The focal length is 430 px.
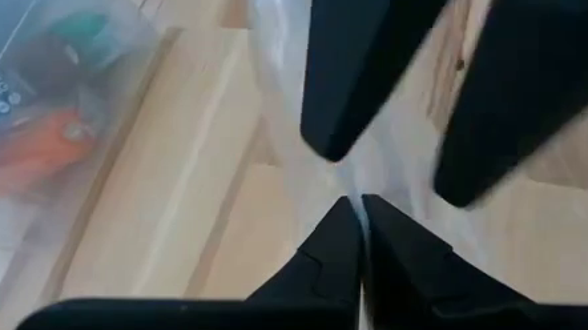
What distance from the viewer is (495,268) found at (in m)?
0.235

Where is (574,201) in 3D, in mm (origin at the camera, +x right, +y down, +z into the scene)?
(155, 20, 232)

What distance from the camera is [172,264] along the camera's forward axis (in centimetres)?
30.1

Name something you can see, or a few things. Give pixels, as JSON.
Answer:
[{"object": "clear plastic wrapper", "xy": [276, 21]}]

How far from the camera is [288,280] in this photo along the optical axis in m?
0.065

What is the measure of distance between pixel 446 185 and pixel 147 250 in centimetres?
25.6

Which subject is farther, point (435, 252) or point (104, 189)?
point (104, 189)

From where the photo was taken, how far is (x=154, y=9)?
1.319ft

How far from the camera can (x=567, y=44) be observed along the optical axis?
93mm

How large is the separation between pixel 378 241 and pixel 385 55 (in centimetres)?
3.4

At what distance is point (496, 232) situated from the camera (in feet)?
0.790

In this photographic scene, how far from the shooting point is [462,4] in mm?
297

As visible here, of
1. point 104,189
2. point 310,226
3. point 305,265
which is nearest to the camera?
point 305,265

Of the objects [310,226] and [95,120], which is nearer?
[310,226]

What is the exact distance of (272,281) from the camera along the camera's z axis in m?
0.066

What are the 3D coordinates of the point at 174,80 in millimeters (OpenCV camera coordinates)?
(-100, -71, 362)

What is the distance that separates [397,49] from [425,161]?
209mm

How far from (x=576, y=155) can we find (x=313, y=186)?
15.8 centimetres
